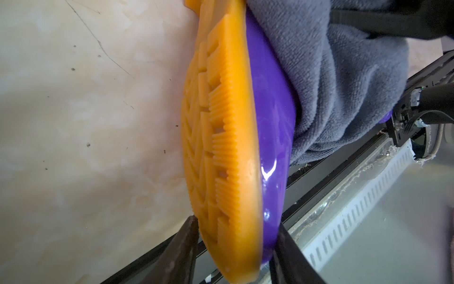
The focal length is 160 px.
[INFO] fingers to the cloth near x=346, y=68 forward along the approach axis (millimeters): 36
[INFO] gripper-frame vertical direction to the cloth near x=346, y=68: up
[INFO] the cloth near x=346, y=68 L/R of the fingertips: right
